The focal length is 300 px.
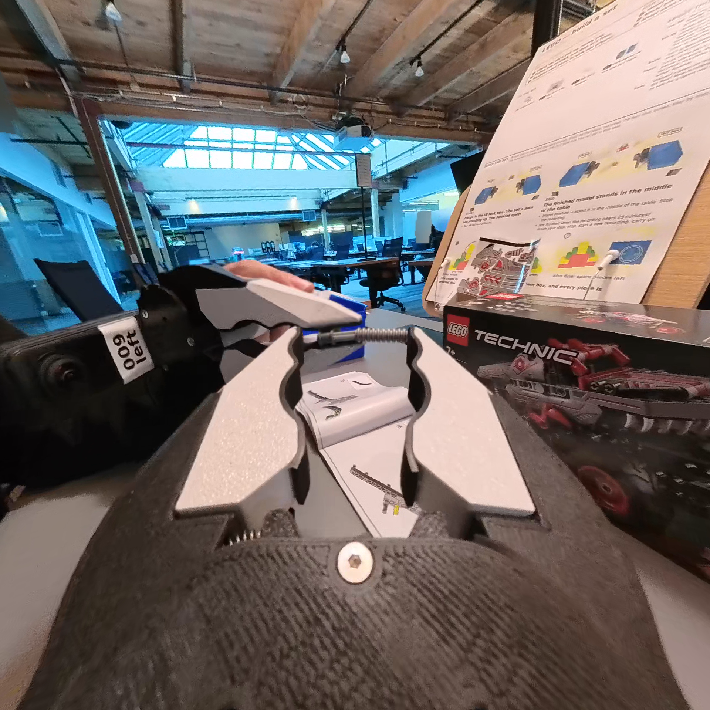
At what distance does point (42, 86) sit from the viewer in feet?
11.182

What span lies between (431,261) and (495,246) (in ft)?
6.342

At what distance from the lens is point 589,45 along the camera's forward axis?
0.397 m

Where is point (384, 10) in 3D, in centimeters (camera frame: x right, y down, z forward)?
(33.4, -396.6, 342.6)

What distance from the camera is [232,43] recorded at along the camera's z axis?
140.26 inches

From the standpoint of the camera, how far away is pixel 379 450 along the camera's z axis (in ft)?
1.032

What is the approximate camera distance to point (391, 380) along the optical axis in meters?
0.477

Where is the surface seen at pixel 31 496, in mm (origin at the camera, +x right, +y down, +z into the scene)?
(-325, 142, 300)

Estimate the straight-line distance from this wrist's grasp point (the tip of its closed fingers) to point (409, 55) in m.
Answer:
5.749

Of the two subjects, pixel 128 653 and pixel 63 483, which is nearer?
pixel 128 653

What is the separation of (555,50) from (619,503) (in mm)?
621

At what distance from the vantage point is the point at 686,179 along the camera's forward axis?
268 mm

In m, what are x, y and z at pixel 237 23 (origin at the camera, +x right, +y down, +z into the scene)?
(-1.293, -3.661, 3.290)

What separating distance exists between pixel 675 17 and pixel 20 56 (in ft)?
18.267

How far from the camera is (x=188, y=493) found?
0.064 meters

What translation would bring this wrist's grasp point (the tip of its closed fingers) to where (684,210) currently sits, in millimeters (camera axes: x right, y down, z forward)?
(292, -113, 112)

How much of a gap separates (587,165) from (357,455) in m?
0.420

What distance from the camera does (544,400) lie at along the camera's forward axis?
238 millimetres

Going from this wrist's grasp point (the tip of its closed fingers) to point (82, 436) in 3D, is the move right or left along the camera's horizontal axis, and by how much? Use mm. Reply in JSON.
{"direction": "left", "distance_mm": 264}

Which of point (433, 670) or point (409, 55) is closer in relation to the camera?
point (433, 670)

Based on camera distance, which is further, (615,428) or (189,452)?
(615,428)

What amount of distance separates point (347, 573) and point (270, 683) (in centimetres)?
1.7

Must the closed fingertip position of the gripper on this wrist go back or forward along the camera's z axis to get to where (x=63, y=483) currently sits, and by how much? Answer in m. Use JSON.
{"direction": "forward", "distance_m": 0.156}

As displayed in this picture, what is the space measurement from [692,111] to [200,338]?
1.553 ft

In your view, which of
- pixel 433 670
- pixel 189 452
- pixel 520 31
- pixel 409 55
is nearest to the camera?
pixel 433 670

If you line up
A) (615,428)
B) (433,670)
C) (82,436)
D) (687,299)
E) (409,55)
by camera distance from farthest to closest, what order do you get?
(409,55), (82,436), (687,299), (615,428), (433,670)

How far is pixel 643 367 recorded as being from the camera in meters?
0.178
